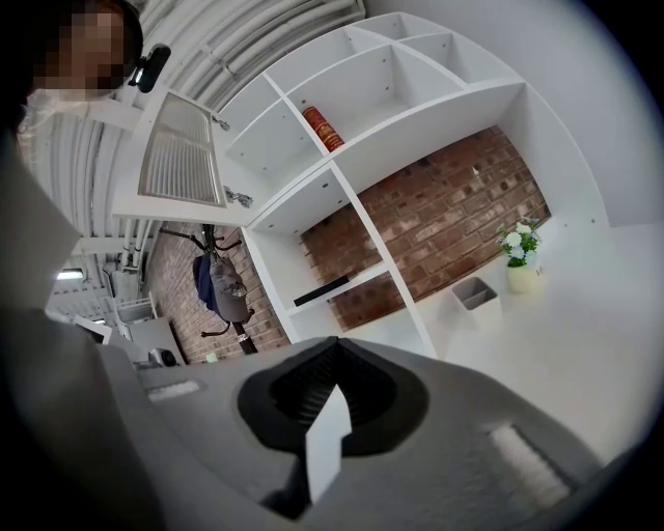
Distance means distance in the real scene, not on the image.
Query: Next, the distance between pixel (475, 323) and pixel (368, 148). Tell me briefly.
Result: Straight line: 510 mm.
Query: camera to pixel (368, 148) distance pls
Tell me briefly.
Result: Around 324 mm.
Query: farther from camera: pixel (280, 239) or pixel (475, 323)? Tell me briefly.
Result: Looks like pixel (280, 239).
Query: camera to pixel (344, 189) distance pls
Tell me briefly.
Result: About 306 mm.
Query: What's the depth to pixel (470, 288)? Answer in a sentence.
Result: That's 366 mm.
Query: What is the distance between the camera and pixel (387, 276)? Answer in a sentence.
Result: Pixel (387, 276) sits about 594 mm away.
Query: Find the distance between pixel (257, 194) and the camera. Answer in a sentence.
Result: The depth is 516 mm.
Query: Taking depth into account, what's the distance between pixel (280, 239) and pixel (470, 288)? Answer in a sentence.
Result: That's roughly 612 mm.
